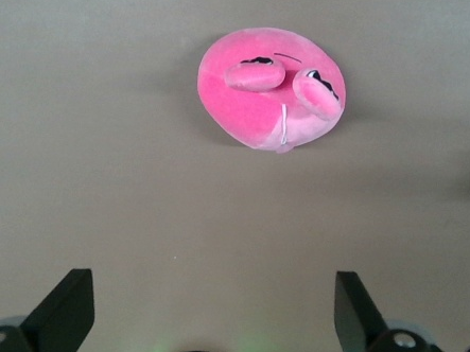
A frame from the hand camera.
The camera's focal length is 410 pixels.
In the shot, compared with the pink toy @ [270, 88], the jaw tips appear lower.
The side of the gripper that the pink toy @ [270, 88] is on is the right.
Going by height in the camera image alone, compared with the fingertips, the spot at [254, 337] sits lower.
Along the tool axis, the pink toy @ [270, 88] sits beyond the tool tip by 26.2 cm.
